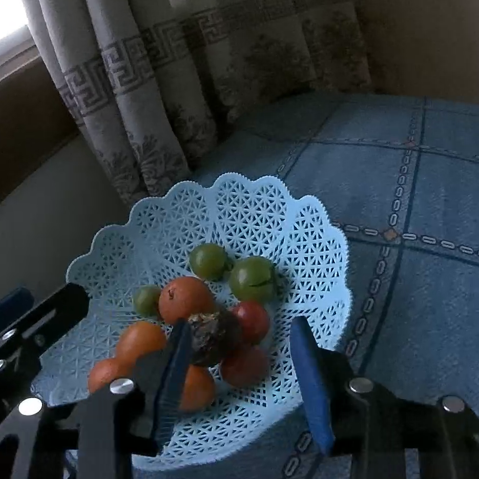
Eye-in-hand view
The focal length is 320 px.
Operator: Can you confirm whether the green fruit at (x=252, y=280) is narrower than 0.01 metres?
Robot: No.
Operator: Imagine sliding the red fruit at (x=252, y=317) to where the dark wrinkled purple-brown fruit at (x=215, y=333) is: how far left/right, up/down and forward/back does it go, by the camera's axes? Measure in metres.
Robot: left: 0.021, down: 0.002, back: 0.028
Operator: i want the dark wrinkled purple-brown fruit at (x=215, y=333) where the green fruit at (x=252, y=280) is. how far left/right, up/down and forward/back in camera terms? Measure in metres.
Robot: right: 0.021, up: 0.024, forward: 0.041
